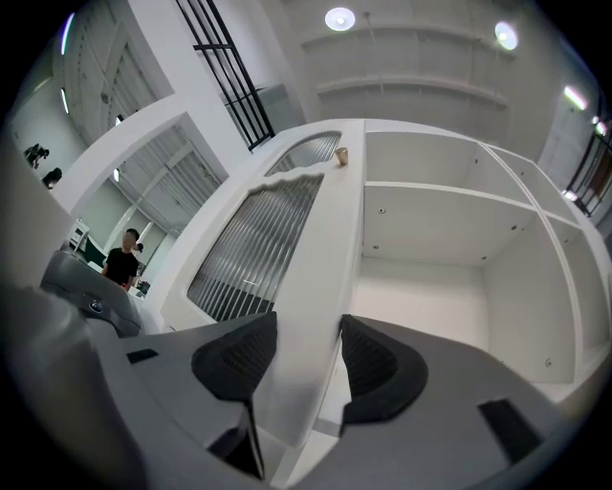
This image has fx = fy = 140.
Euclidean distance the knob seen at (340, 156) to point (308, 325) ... 191 mm
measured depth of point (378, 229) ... 303 mm
